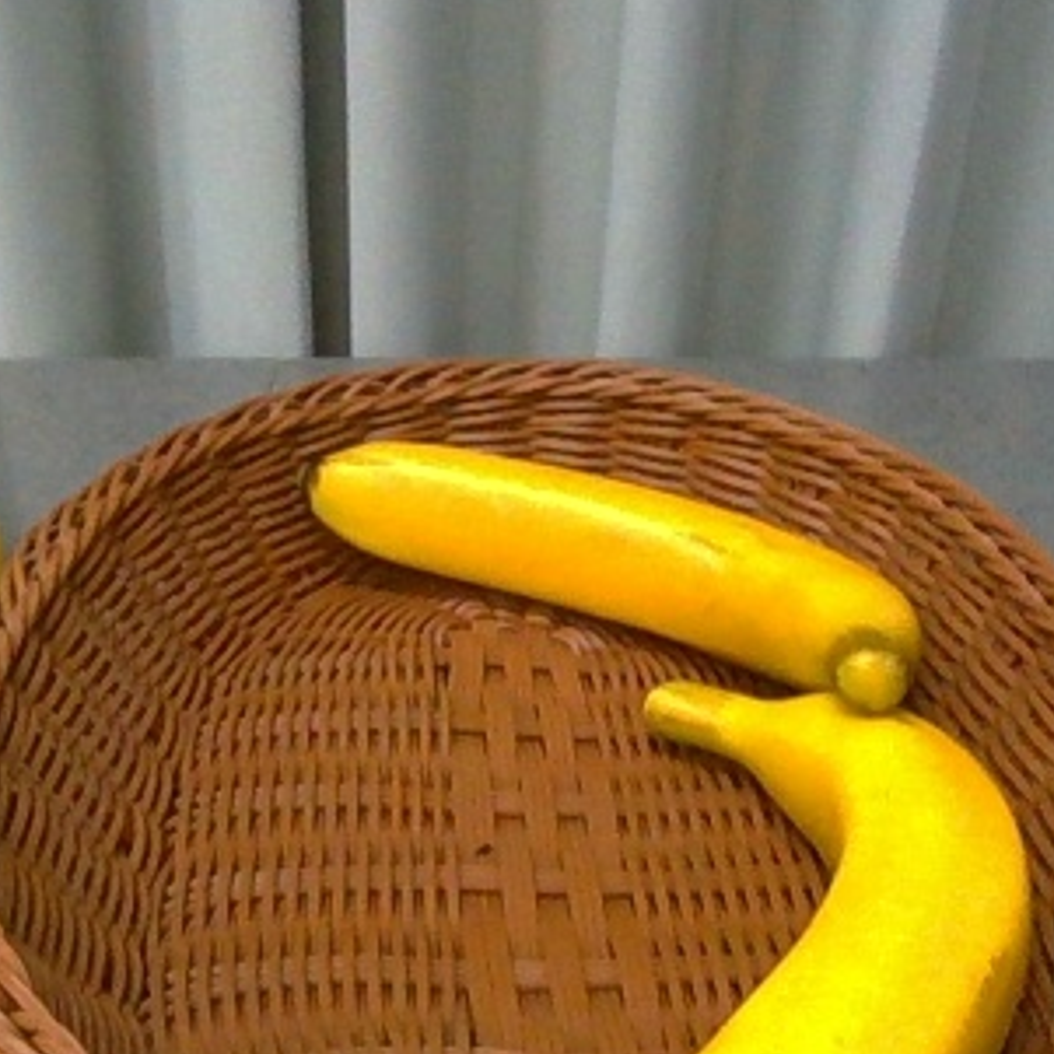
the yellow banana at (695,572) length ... 17.4 centimeters
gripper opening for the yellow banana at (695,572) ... 3.7 centimeters
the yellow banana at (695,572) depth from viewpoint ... 37.2 centimeters
